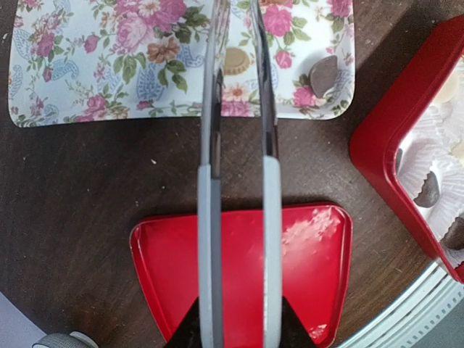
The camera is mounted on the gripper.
Input: Were the red lid near (316, 238) swapped with the dark chocolate near (428, 199), would the red lid near (316, 238) move toward the right side of the frame?
Output: yes
Input: If one sentence says the dark chocolate near (428, 199) is not left of centre and another says the dark chocolate near (428, 199) is not right of centre, which sentence is wrong, the first or the second?
Output: the second
Input: Would pulling the red lid near (316, 238) to the right bring it closer to the centre of the photo?
Output: no
Input: Would the part of the red box near (375, 141) be in the half of this photo touching the neighbouring image if the neighbour went on the right?
Output: yes
